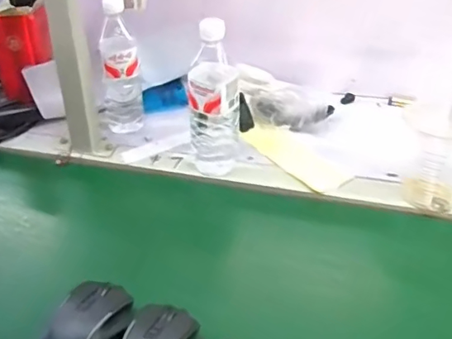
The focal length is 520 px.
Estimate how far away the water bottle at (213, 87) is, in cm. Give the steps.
Edges: (213, 17), (213, 176)
Actual size: about 21.9 cm
Apparent size = 176 - 17 = 159 px
Distance = focal length * actual size / apparent size = 520 * 21.9 / 159 = 71.6 cm
